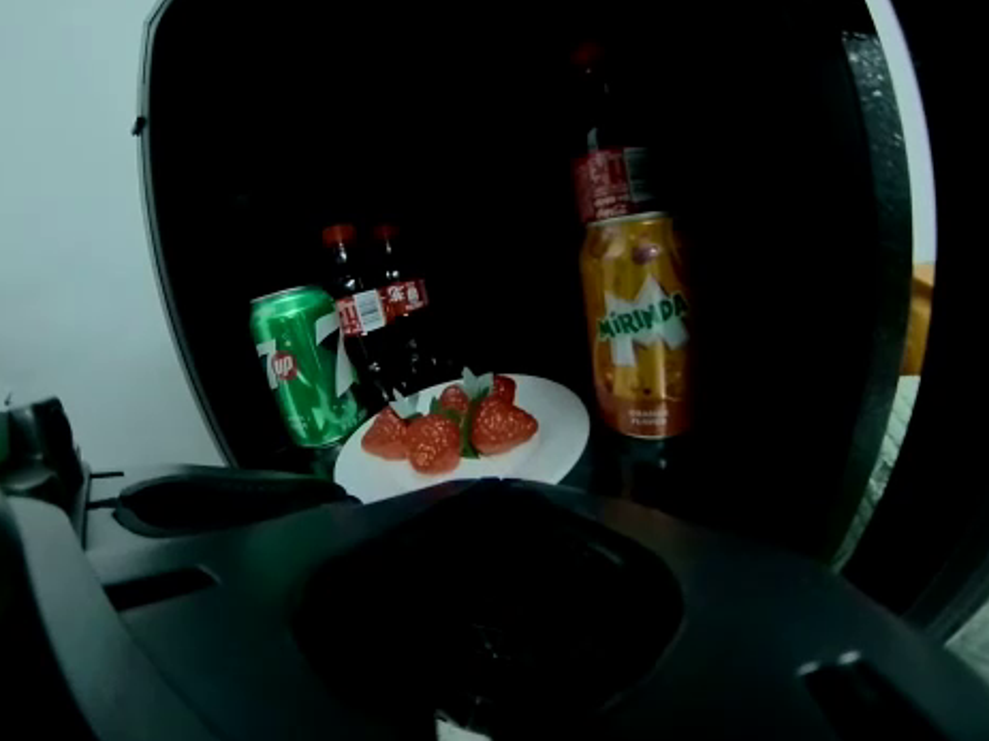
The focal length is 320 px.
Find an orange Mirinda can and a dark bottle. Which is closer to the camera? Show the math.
Orange Mirinda can: at (633, 255), depth ≈ 13.4 cm
Dark bottle: at (362, 317), depth ≈ 24.5 cm
Compare the depths: 13.4 < 24.5
Answer: orange Mirinda can
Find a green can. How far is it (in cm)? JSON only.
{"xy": [295, 327], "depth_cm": 18.6}
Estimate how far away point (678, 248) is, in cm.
13.0
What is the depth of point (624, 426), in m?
0.152
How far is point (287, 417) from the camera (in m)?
0.193
